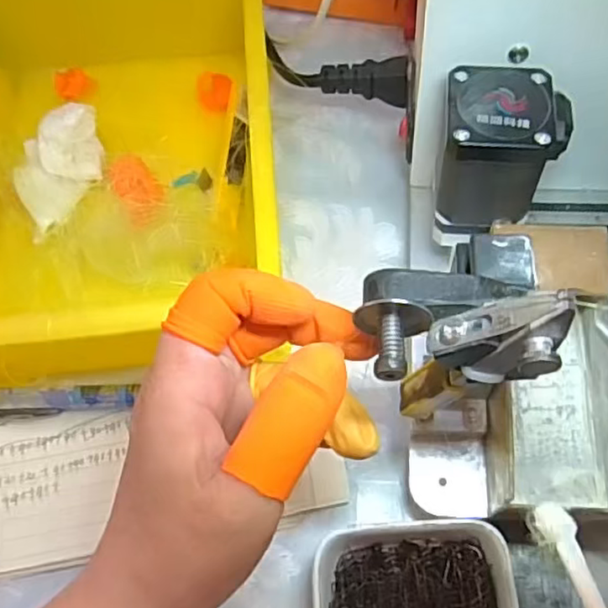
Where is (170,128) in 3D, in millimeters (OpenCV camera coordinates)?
(-78, -104, 394)

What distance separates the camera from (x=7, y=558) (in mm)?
286

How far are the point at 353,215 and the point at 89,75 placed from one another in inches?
7.45

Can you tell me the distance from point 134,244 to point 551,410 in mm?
210

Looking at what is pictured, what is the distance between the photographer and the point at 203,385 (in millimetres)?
183

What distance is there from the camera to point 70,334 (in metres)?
0.26

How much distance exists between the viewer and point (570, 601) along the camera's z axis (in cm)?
25.1

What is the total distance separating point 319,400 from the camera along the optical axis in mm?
174

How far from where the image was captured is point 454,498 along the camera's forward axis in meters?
0.26

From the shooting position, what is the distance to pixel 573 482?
256 mm

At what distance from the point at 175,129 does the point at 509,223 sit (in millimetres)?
216

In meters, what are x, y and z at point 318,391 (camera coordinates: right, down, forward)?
(0.005, 0.025, 0.174)

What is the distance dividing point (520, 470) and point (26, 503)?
0.23 m

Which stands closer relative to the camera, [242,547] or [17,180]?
[242,547]

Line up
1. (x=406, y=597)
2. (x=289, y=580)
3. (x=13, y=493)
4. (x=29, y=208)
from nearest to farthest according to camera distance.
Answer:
1. (x=406, y=597)
2. (x=289, y=580)
3. (x=13, y=493)
4. (x=29, y=208)

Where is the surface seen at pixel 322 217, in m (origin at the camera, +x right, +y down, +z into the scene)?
(0.012, -0.049, 0.363)

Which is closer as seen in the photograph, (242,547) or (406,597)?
(242,547)

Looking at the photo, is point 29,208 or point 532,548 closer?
point 532,548

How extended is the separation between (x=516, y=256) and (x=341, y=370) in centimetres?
6.9

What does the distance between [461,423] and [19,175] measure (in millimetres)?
268

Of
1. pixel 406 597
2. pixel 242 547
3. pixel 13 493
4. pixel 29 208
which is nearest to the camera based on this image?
pixel 242 547

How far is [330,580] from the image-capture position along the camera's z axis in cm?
25.7

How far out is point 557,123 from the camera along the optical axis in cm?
24.0
